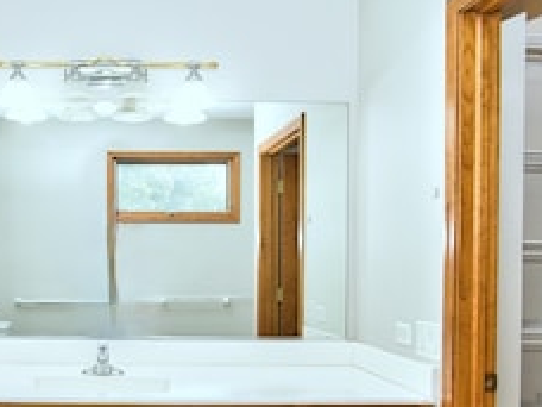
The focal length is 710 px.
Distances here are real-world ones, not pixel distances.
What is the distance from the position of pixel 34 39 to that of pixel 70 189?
24.2 inches

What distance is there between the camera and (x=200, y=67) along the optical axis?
2887mm

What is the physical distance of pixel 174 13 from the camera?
9.49 feet

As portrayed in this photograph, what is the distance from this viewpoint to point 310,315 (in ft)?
9.63

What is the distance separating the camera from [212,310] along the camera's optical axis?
2.88m

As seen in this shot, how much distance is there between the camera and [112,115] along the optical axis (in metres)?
2.88

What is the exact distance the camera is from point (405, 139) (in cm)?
260

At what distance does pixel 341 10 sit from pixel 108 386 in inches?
68.5

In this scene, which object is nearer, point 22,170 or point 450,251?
point 450,251

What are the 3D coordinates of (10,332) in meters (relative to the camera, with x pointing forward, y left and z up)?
(2.71, 1.06, -0.52)

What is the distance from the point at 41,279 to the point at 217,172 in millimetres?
850

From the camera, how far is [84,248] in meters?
2.85

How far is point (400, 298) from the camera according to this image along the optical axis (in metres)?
2.57

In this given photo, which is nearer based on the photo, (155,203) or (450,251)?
(450,251)

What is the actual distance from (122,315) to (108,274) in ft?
0.58

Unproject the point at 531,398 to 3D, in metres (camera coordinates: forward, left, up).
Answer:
(3.13, -1.01, -0.80)

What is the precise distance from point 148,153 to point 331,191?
75 centimetres

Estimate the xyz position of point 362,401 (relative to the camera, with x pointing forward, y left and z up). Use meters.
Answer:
(2.28, -0.27, -0.62)

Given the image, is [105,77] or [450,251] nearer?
[450,251]

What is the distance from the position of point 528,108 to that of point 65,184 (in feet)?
6.13

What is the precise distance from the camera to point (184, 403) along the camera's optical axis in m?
2.17
